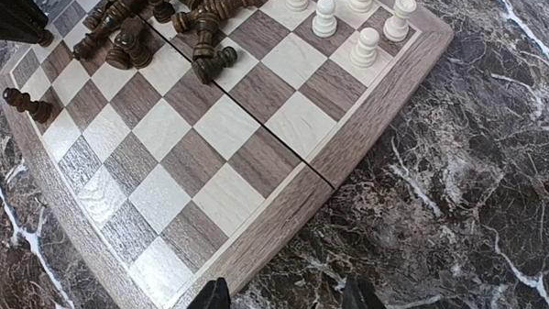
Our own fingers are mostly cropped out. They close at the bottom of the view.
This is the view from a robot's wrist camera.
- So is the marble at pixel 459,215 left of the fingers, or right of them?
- It's right for the marble at pixel 459,215.
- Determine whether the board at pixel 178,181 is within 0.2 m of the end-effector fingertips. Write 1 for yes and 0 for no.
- 1
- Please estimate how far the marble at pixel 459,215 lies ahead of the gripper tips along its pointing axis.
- About 8.0 cm, forward only.
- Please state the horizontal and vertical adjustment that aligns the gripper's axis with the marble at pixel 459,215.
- The gripper should go 11.5 cm right and 3.9 cm down.
